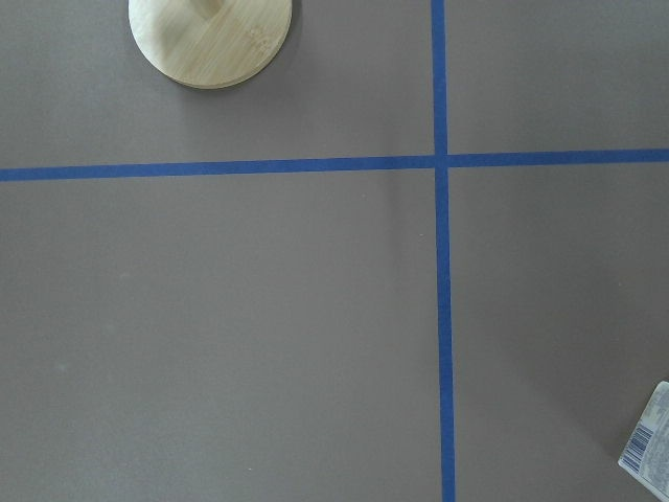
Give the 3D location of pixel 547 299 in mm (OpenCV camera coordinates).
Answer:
(158, 34, 362)

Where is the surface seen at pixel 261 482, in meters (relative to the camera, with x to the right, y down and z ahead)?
(-0.056, 0.176, 0.374)

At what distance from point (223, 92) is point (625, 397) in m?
0.382

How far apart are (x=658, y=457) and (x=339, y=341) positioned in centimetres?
22.9

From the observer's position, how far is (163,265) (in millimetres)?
380

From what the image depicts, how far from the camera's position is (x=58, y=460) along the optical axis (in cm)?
38.4

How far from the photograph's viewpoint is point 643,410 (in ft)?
1.173

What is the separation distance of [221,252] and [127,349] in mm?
107

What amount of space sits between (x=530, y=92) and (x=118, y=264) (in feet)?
1.125

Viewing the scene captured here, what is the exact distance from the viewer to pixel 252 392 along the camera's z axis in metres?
0.375

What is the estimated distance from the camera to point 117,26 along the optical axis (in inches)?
15.17

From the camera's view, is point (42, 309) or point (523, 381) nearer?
point (523, 381)

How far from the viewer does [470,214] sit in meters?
0.367

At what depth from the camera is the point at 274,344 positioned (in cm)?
37.4

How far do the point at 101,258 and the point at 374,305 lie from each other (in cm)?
21.7

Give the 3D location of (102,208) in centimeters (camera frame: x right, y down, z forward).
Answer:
(-18.3, -3.6, 38.4)

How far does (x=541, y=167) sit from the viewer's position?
1.194 feet

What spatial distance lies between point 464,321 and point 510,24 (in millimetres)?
227

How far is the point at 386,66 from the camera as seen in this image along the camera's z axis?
1.220 ft

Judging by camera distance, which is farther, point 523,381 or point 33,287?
point 33,287
